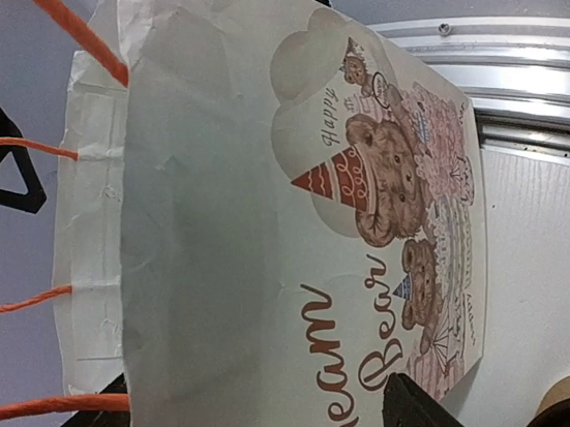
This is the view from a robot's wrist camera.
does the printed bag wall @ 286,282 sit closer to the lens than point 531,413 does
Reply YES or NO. YES
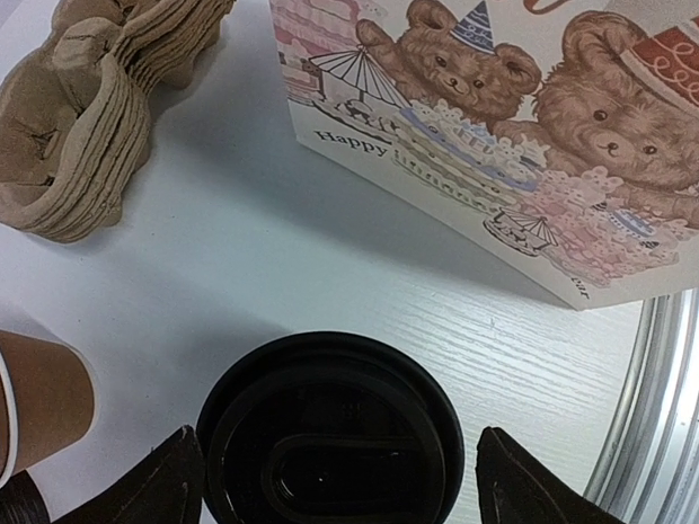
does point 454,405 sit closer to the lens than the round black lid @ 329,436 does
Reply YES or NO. NO
